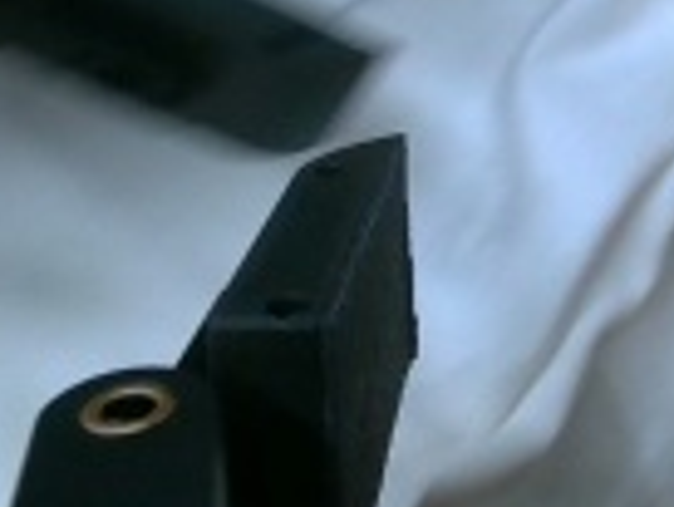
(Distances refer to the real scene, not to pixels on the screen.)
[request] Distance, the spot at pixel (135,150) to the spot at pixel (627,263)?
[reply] 10.7 cm.
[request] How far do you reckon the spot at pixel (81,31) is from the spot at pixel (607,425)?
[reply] 8.7 cm.
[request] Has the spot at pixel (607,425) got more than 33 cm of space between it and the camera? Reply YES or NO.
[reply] NO.
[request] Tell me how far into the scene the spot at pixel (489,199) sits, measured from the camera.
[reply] 16.1 cm.
